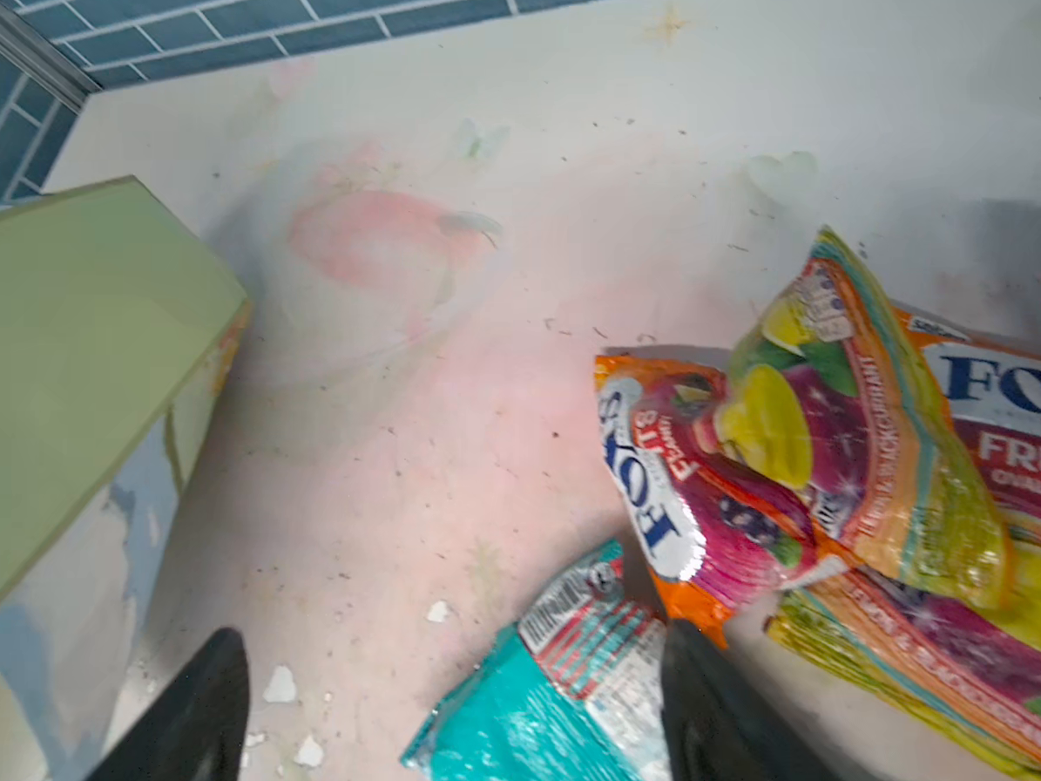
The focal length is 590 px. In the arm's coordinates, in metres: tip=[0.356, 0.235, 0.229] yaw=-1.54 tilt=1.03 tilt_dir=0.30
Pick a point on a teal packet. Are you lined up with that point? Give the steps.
Teal packet: at (543, 736)
Going straight down, the gripper lands at: (616, 661)
Offset right in the picture ≈ -0.033 m
Offset up in the picture ≈ -0.025 m
Picture right, in the arm's axes = (cos(yaw), sin(yaw)) = (cos(-1.54), sin(-1.54)) = (0.031, -1.000)
Picture up, in the arm's axes = (-sin(yaw), cos(yaw)) = (1.000, 0.031)
Move = offset right × picture right + offset up × picture up = -0.033 × (0.031, -1.000) + (-0.025) × (1.000, 0.031) = (-0.026, 0.032) m
Goal = tip + move = (0.356, 0.235) + (-0.026, 0.032) = (0.330, 0.267) m
Distance to move = √((-0.026)² + 0.032²) = 0.041 m
Lined up (within 0.02 m)? 0.041 ≥ 0.02, so no
